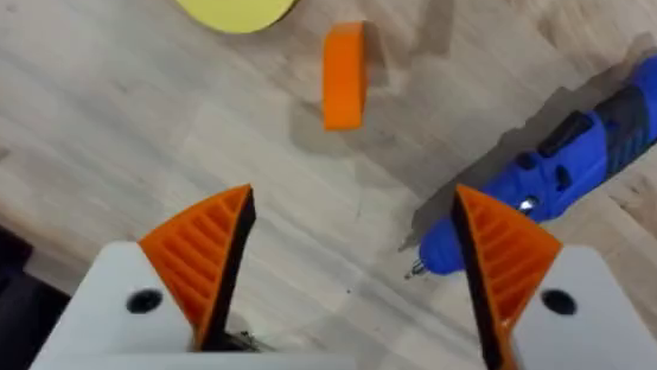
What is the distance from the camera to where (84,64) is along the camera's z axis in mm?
326

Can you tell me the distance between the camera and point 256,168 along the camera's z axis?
350 millimetres

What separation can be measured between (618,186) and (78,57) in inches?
16.32

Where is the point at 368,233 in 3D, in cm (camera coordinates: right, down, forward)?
(3.4, 4.1, 36.6)

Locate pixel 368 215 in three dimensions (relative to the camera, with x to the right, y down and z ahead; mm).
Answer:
(33, 25, 358)

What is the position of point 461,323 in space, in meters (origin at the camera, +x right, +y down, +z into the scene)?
(0.124, 0.129, 0.400)

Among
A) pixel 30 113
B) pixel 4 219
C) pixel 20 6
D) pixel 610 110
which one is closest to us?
pixel 610 110

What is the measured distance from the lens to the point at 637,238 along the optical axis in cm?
34.1

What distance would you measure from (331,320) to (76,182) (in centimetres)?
25.8

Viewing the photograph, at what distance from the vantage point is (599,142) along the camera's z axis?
27.3 cm

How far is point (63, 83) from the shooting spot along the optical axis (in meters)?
0.34

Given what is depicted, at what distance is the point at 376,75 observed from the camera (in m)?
0.31

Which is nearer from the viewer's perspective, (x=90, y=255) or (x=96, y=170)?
(x=96, y=170)

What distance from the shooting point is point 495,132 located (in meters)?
0.32

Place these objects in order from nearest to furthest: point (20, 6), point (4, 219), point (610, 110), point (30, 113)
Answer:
point (610, 110)
point (20, 6)
point (30, 113)
point (4, 219)

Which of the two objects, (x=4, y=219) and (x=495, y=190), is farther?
(x=4, y=219)

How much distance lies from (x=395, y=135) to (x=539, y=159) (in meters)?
0.10

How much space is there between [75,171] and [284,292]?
20.8cm

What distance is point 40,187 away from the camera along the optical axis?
15.07 inches

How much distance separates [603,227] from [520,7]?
18.7 cm

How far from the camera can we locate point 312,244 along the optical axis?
14.87 inches

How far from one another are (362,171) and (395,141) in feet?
0.12

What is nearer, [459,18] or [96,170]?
[459,18]
